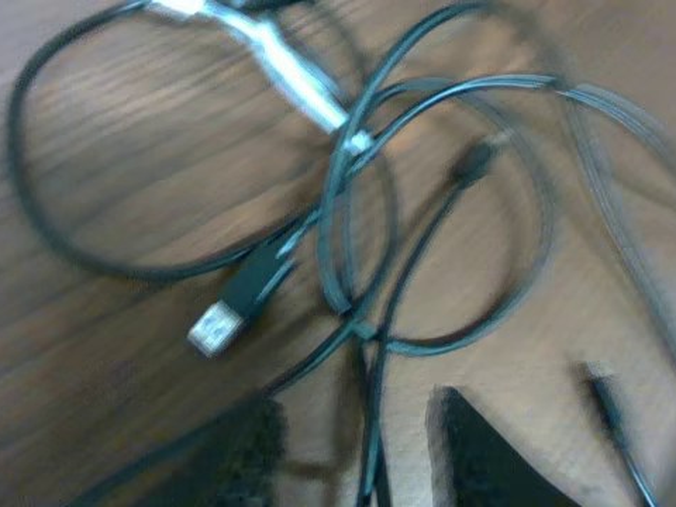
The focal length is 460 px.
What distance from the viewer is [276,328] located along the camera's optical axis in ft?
0.542

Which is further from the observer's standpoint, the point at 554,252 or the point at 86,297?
the point at 554,252

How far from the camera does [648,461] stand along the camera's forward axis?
0.167 metres

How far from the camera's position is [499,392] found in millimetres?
169

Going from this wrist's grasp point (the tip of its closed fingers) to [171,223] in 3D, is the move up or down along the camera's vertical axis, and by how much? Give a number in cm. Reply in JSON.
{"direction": "up", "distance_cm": 4.5}

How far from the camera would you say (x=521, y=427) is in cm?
16.5

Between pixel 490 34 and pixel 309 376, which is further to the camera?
pixel 490 34

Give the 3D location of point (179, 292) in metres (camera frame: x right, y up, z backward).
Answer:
(-0.056, -0.014, -0.165)

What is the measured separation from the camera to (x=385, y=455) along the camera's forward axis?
153 millimetres

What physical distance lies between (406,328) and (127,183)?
0.397 feet

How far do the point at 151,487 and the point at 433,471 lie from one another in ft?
0.294

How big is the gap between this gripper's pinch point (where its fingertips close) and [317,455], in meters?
0.064

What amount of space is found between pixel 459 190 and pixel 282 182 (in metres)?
0.079

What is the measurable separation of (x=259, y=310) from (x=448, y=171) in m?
0.108

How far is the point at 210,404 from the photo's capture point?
15.1 cm

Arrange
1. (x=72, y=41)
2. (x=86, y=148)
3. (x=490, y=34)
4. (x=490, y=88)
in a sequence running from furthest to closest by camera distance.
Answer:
(x=490, y=34), (x=490, y=88), (x=72, y=41), (x=86, y=148)

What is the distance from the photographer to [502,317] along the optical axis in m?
0.182

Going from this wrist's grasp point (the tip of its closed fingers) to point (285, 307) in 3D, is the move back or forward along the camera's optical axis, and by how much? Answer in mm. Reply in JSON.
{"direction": "forward", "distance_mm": 74}

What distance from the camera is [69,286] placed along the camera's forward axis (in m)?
0.159

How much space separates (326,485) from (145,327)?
80 mm

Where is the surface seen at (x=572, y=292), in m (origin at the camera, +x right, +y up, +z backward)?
(0.102, -0.017, -0.193)

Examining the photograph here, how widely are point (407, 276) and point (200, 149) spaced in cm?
10.0

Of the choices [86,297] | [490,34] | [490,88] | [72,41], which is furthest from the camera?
[490,34]

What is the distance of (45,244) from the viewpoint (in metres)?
0.164

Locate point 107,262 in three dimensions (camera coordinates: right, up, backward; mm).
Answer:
(-81, -3, -164)

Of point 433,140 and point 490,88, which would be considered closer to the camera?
point 433,140

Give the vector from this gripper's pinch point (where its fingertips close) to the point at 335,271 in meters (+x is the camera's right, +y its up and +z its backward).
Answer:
(-0.003, 0.027, -0.083)
